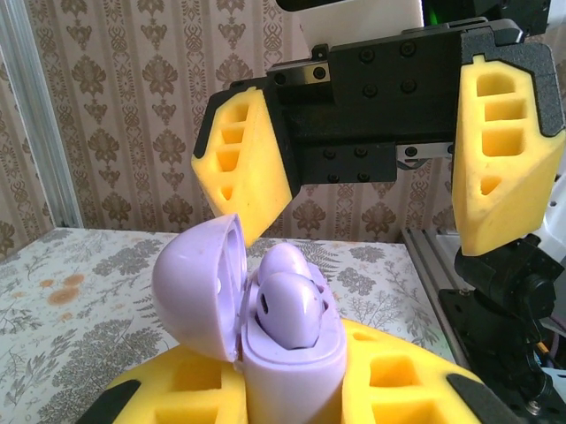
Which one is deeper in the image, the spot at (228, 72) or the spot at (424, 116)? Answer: The spot at (228, 72).
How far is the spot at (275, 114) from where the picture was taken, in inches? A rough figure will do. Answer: 6 in.
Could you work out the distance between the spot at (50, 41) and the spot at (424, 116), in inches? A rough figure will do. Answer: 29 in.
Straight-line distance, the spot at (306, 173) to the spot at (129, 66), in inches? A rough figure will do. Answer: 23 in.
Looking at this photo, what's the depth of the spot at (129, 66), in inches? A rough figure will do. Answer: 25 in.
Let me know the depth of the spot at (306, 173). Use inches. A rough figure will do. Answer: 7 in.
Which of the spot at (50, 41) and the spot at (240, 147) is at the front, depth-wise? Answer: The spot at (240, 147).
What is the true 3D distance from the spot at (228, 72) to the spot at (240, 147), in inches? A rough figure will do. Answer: 21 in.
